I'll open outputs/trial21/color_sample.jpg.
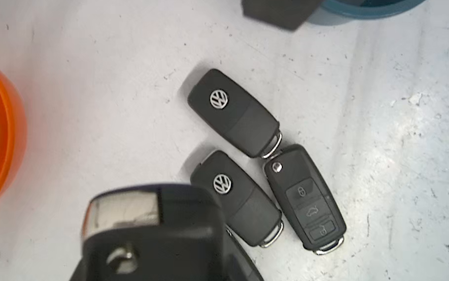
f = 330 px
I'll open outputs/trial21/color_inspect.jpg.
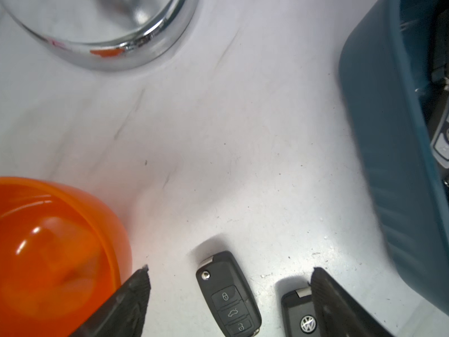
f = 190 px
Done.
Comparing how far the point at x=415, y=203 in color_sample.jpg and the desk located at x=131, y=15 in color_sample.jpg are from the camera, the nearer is the desk located at x=131, y=15 in color_sample.jpg.
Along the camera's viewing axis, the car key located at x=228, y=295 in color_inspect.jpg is fifteen centimetres out.
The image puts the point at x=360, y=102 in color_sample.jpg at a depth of twenty-six centimetres.
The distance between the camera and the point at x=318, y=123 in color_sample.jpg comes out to twenty-six centimetres.
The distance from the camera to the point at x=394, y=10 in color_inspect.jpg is ten centimetres.
